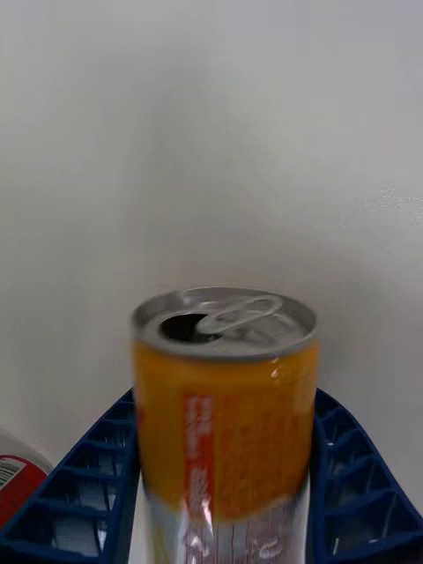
(1) I'd like the distance from the camera to the spot at [218, 169]. [cm]
Solution: The spot at [218, 169] has a depth from the camera of 12.5 centimetres.
(2) Is the spot at [58, 37] nearer than 18 centimetres to the camera or not? (yes/no)
Solution: Yes
(3) Which of the spot at [107, 364] or the spot at [382, 437] is the shorter distance from the camera?
Solution: Of the spot at [382, 437] and the spot at [107, 364], the one nearer the lens is the spot at [382, 437].
(4) 30 centimetres: is the spot at [100, 325] farther than that from the camera? (yes/no)
Solution: No
(5) How long would a straight line from the spot at [107, 364] to the spot at [100, 325] be, in cm?
Solution: The actual distance between the spot at [107, 364] and the spot at [100, 325] is close to 1.8 centimetres.
(6) the depth at the spot at [200, 188], in cm?
Solution: The photo places the spot at [200, 188] at a depth of 12.8 centimetres.
(7) what is distance of the spot at [361, 45] to the camera
[cm]
Solution: The distance between the lens and the spot at [361, 45] is 10.9 centimetres.
(8) If you measured straight from the spot at [382, 437] to the spot at [58, 37] with a ruler, what would you get, in cm?
Solution: A string stretched from the spot at [382, 437] to the spot at [58, 37] would measure 19.5 centimetres.
